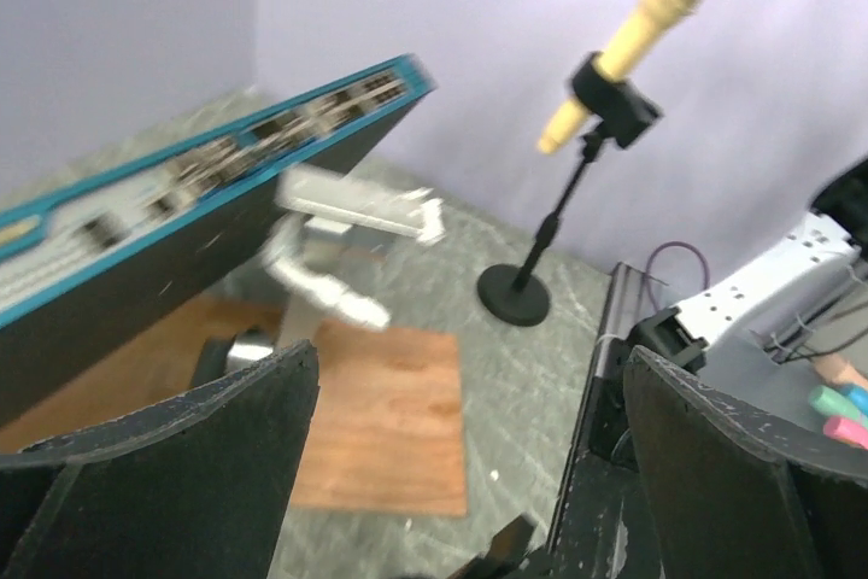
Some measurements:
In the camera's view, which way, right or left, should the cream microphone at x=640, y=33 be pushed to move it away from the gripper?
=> right
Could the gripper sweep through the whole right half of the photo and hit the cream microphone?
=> yes
